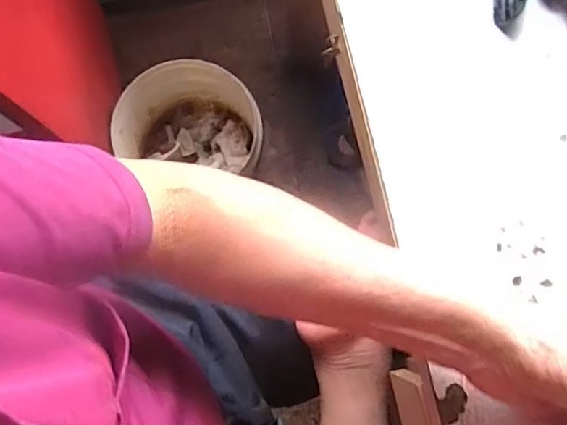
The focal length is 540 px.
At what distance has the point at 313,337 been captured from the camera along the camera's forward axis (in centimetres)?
53.7

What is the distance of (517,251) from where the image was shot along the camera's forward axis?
393 millimetres

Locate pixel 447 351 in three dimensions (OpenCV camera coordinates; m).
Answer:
(0.099, 0.084, 0.331)

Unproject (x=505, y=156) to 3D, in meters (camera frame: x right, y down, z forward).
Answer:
(0.166, -0.042, 0.411)

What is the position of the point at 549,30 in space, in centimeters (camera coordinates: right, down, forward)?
(20.4, -14.0, 42.5)

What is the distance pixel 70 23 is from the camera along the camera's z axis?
106.7 cm

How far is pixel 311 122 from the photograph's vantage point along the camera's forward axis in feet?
3.99

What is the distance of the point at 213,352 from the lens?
496mm

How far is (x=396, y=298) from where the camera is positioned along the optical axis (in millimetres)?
327

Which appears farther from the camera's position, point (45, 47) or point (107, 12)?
point (107, 12)

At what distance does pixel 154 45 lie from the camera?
1.23 meters

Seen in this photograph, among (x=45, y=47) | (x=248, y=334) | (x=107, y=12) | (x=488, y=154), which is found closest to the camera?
(x=488, y=154)

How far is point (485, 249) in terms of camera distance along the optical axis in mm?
395

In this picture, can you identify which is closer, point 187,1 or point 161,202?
point 161,202

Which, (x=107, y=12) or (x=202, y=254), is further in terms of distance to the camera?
(x=107, y=12)

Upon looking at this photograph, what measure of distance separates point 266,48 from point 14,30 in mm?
548

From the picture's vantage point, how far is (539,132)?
1.355ft

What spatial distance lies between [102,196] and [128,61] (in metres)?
1.02

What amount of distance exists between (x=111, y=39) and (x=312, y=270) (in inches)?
42.21

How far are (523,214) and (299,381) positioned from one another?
296 millimetres

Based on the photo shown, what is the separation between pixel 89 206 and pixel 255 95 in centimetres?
97.1

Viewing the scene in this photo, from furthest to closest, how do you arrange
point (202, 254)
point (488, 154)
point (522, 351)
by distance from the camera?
point (488, 154), point (202, 254), point (522, 351)

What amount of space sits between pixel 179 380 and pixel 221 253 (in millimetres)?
119
